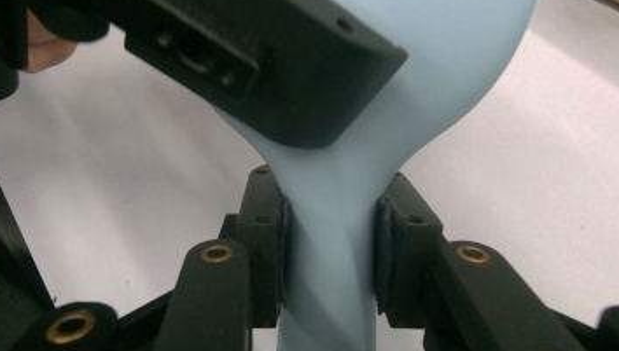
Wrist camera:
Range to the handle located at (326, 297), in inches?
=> It's about 3.4 in away.
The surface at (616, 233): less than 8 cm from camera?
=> nope
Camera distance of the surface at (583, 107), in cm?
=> About 19.2 cm.
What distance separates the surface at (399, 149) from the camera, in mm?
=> Roughly 86 mm from the viewpoint.
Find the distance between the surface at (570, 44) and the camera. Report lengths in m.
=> It's 0.212 m away.
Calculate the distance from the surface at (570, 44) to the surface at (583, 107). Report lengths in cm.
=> Approximately 4.3 cm.
